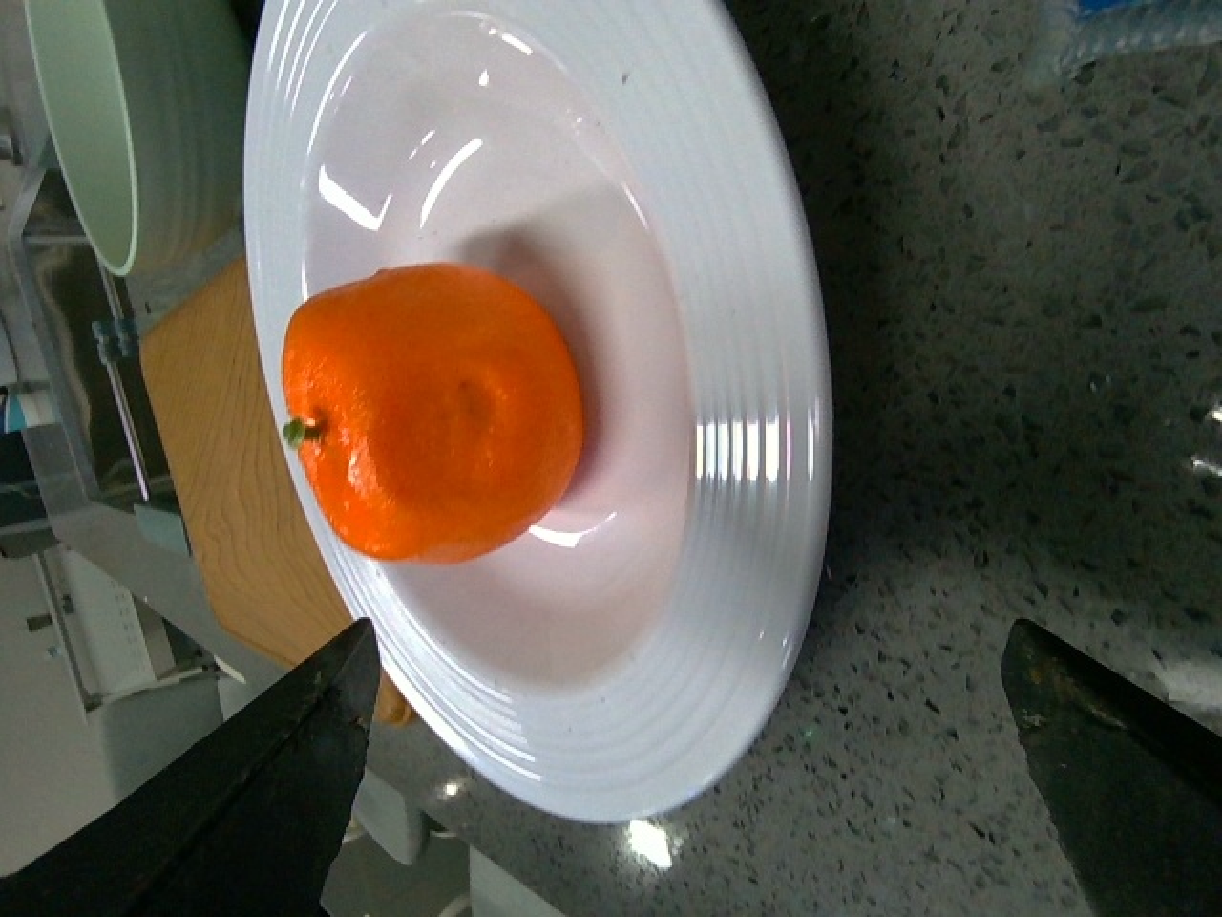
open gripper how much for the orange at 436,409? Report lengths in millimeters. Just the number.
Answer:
68
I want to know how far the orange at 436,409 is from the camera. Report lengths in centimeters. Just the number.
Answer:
15.7
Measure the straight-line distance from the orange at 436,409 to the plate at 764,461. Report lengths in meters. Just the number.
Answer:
0.073
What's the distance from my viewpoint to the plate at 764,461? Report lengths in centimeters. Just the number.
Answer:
11.6
